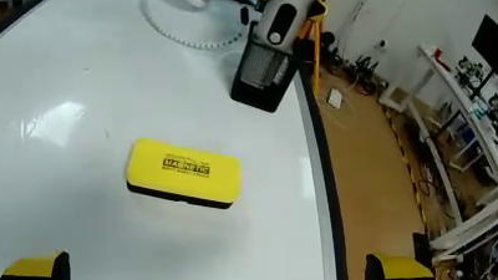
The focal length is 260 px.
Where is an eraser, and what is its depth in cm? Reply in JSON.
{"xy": [183, 171], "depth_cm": 25.5}
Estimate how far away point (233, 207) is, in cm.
26.7
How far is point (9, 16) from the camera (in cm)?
38.1
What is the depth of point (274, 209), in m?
0.277
